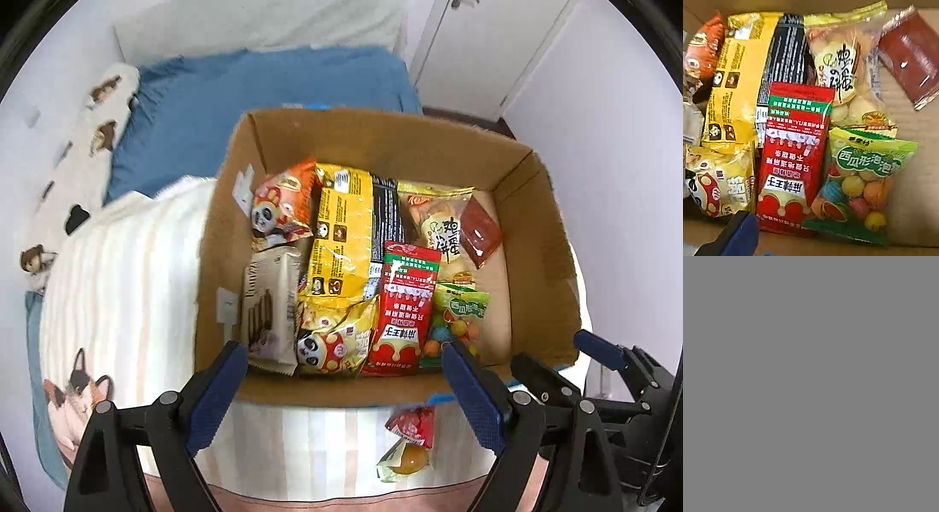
- What distance is the point at (873, 145) from the camera at?
- Roughly 222mm from the viewpoint.
- From the camera's point of view, is the point at (688, 144) or the green gumball bag at pixel (861, 187) farther away?
- The point at (688, 144), I'd say.
- For this image, determine the depth of the point at (689, 140).
- The depth is 273mm.
- What's the camera depth reading for the red packet at pixel (792, 163)?
- Estimated at 245mm.
- The dark red sachet at pixel (919, 57) — depth?
- Its depth is about 242mm.
